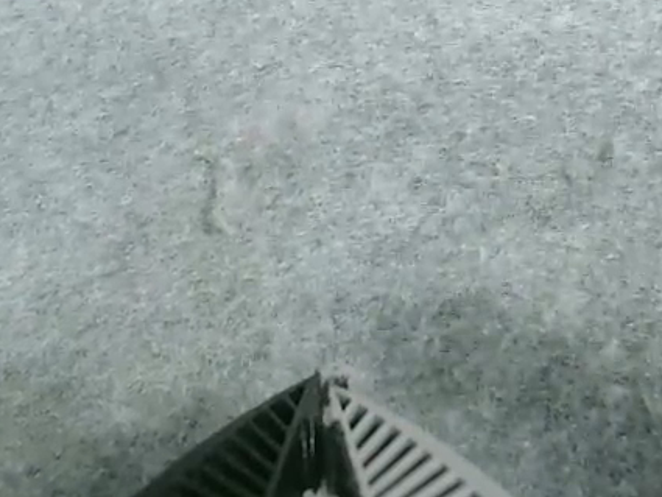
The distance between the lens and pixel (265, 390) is 21 cm.
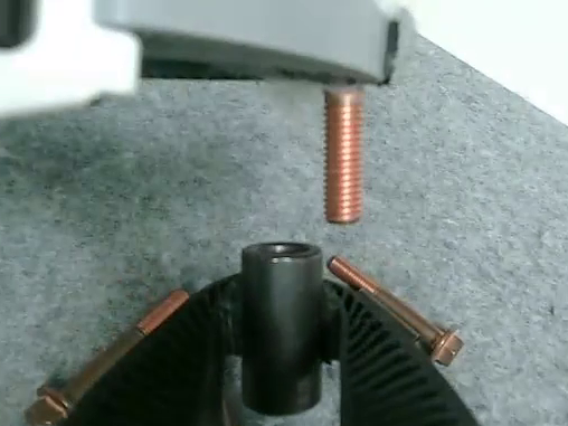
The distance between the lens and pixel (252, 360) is 12 cm.
